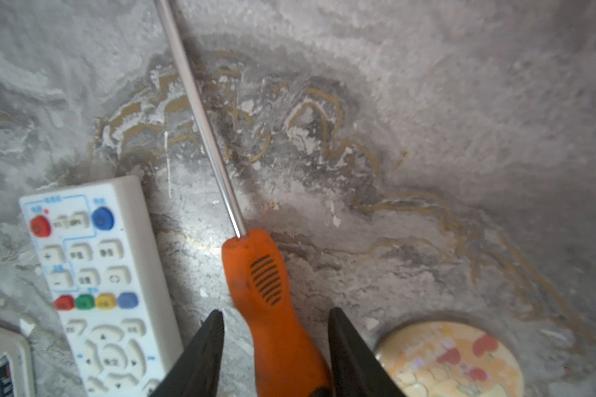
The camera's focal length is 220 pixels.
If the remote control at x=87, y=222 were pushed straight toward the orange screwdriver at x=290, y=363, which way would it move from the camera's view, right or left?
right
From the camera's viewpoint, should the orange screwdriver at x=290, y=363 be moved right or left to close the sideways gap to the remote control at x=87, y=222?
left
